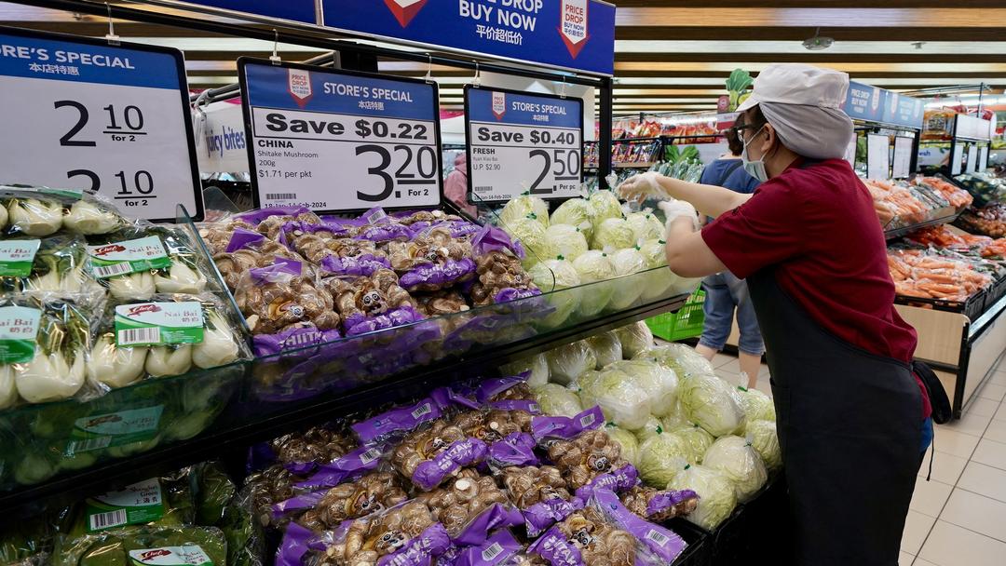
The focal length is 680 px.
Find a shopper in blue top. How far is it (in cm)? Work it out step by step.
Position in the image: (726, 280)
Opposite edges: (727, 129), (747, 387)
Size in the image = √((747 − 727)² + (387 − 129)²) = 259 px
True size ≈ 137.3 cm
Distance from the camera = focal length × true size / size in the image = 680 × 137.3 / 259 = 360.5 cm
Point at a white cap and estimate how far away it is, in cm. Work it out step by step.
Position in the image: (799, 87)
Opposite edges: (754, 87), (848, 86)
Size in the image = √((848 − 754)² + (87 − 86)²) = 94 px
True size ≈ 20.9 cm
Distance from the camera = focal length × true size / size in the image = 680 × 20.9 / 94 = 151.2 cm
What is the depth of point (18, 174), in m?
1.36
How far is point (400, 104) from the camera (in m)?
1.82
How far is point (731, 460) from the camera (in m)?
1.69
